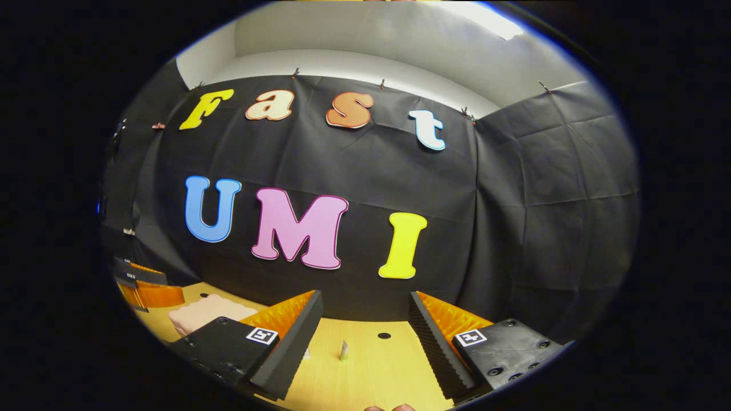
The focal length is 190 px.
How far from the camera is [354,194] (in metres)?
0.675

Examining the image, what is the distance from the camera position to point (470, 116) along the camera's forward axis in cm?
89.4

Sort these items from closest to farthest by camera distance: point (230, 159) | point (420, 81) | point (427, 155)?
point (230, 159)
point (427, 155)
point (420, 81)

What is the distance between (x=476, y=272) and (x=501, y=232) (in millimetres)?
246

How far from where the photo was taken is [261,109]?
603 millimetres

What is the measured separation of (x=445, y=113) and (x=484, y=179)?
484 millimetres

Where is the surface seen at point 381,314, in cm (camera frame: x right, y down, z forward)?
(6.4, 52.9, 69.3)

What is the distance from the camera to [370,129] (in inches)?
27.94

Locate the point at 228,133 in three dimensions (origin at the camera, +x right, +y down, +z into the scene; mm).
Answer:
(-614, -387, 558)

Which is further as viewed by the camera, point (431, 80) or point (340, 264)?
point (431, 80)

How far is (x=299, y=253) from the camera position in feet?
2.081

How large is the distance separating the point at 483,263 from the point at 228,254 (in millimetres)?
1139

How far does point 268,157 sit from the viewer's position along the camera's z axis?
0.610 metres

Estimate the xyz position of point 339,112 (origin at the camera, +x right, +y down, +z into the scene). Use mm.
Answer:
(-120, -489, 682)

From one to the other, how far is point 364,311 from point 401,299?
17.7 cm

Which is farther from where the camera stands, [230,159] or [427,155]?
[427,155]

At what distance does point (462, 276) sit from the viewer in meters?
0.750

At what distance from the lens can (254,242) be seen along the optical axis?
0.598 m

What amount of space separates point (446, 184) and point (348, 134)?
1.639ft

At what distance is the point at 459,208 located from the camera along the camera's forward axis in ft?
2.514

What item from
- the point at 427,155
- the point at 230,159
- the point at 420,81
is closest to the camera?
the point at 230,159

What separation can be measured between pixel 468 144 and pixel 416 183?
18.37 inches
